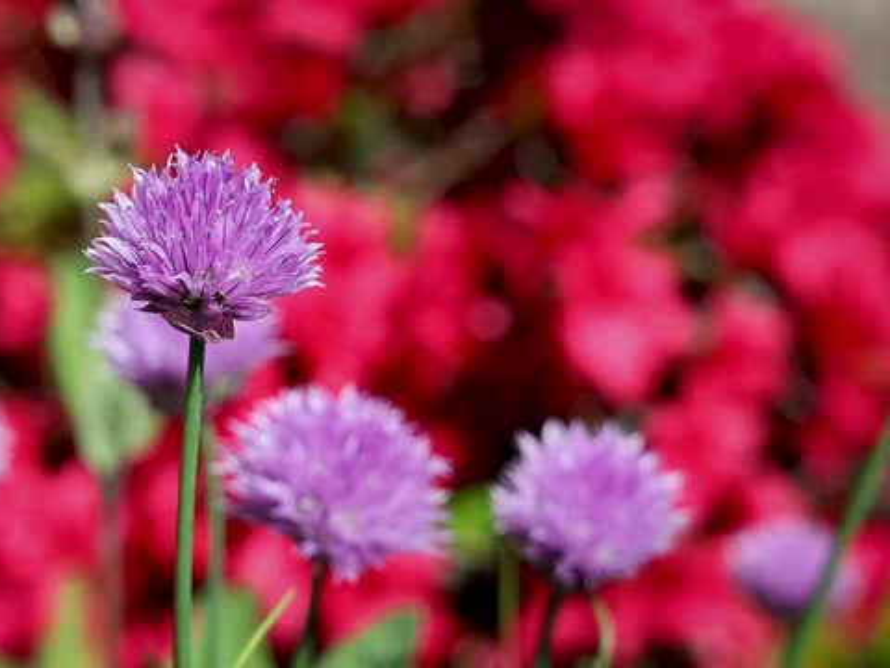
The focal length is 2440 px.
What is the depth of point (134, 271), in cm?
32.8
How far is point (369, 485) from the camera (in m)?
0.39
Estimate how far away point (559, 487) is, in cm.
39.8
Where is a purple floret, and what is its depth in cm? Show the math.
Location: (203, 244)
Edge pixels: (101, 227), (319, 268)
Apparent size = sqrt((319 - 101)^2 + (268 - 227)^2) = 222 px
True size ≈ 3.0 cm
Distance = focal length * true size / apparent size = 2440 * 3.0 / 222 = 33.0 cm
